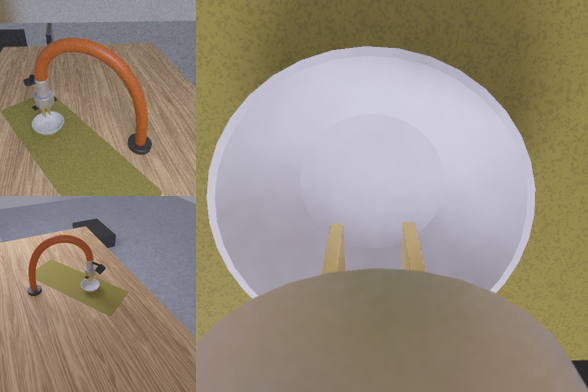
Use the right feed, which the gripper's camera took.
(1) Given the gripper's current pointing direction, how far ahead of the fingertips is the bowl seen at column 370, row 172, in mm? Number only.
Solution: 70
